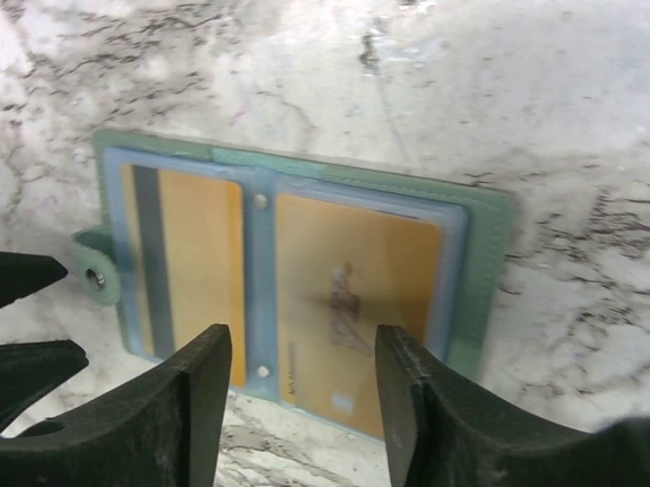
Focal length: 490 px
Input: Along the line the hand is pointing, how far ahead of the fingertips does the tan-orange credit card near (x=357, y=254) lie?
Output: Roughly 0.03 meters.
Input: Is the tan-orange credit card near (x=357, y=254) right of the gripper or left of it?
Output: For the tan-orange credit card near (x=357, y=254), it's right.
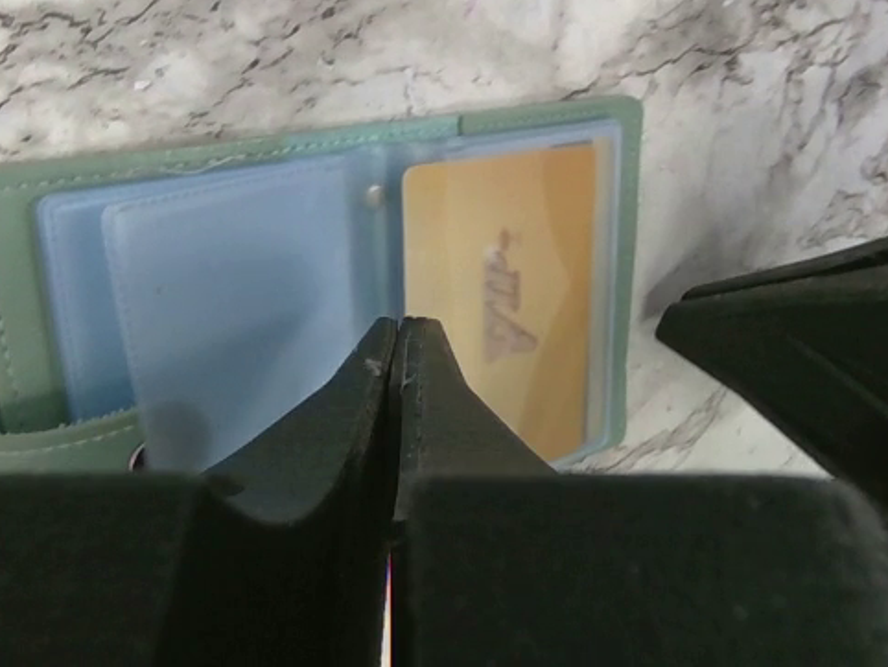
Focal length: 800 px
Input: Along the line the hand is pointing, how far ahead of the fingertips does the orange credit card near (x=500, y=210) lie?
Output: Roughly 0.05 meters.
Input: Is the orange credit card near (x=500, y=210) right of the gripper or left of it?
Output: For the orange credit card near (x=500, y=210), it's right.
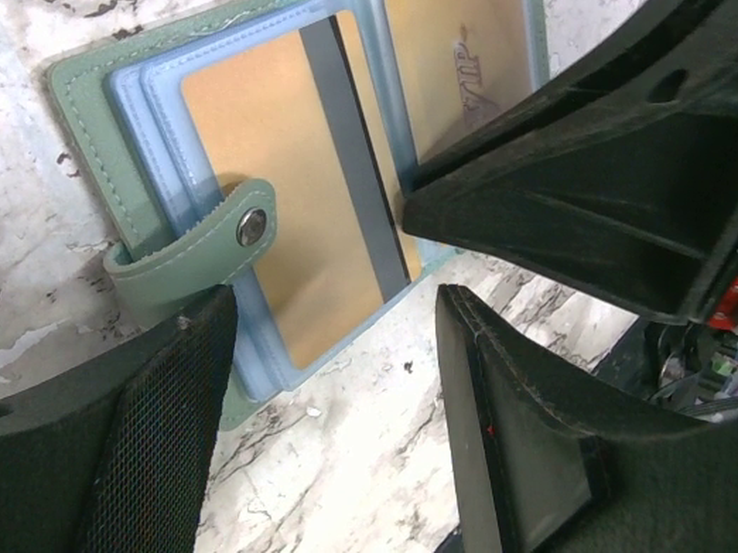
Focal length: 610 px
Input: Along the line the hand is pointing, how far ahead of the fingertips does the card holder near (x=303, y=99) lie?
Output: Roughly 0.04 meters.
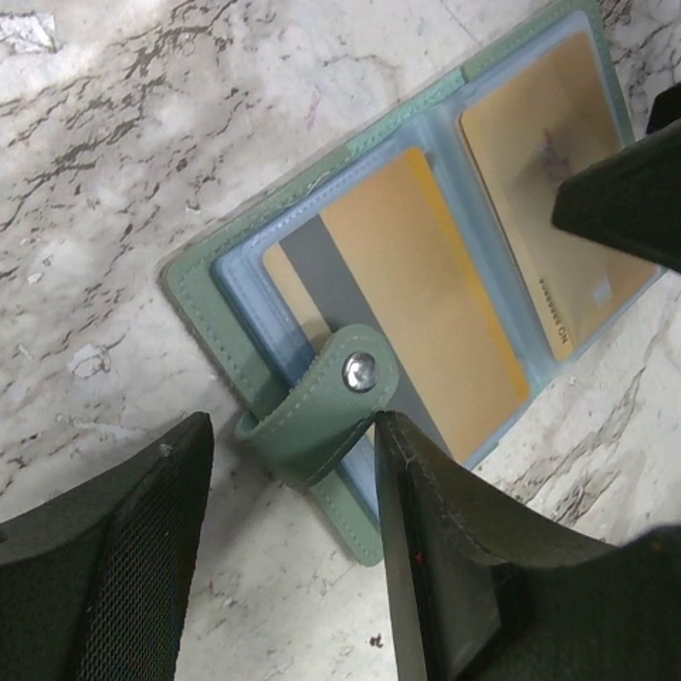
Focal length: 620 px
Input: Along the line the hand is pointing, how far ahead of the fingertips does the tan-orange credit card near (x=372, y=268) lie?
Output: Roughly 0.03 meters.
